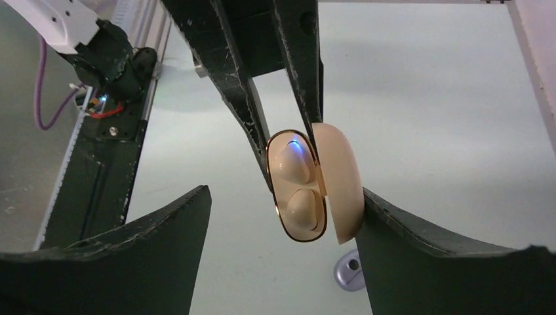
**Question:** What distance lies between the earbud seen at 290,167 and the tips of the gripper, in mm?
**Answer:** 30 mm

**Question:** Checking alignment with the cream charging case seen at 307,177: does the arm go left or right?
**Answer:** right

